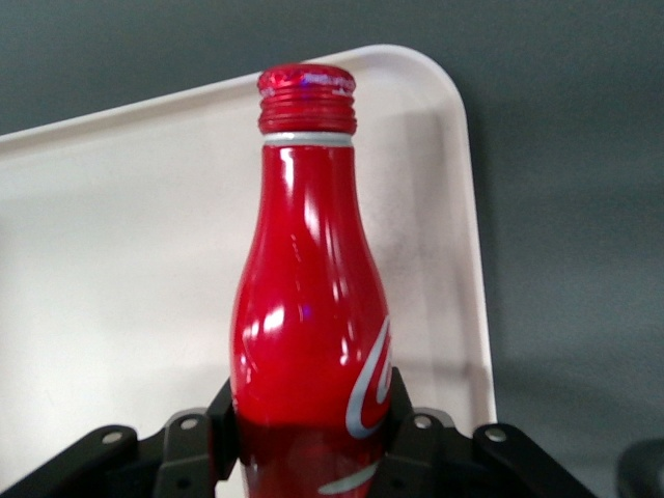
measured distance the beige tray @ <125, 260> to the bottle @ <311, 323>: 16.4 centimeters
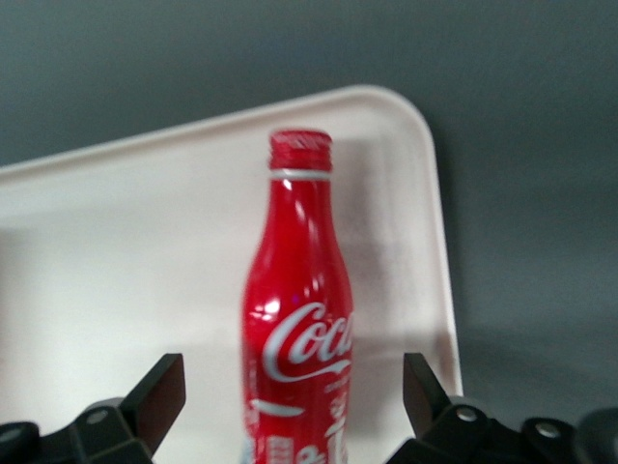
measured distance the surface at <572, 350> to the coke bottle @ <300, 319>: 13.9 centimeters
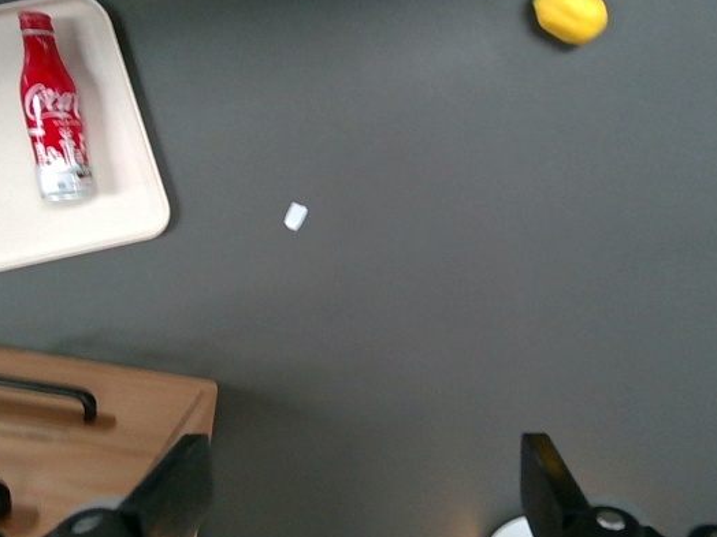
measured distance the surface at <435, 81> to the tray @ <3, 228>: 53.3 centimeters
